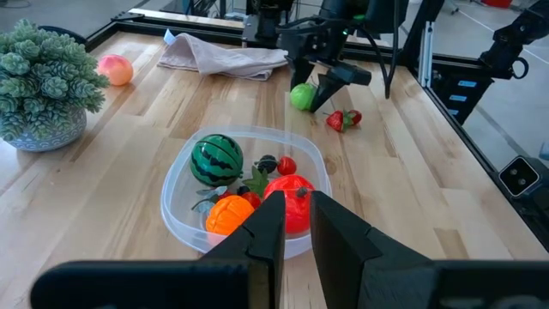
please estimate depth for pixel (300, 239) 261 millimetres.
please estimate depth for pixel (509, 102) 2616 millimetres.
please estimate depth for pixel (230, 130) 429 millimetres.
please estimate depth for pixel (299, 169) 381 millimetres.
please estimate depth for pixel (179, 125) 435 millimetres.
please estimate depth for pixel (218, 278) 35 millimetres.
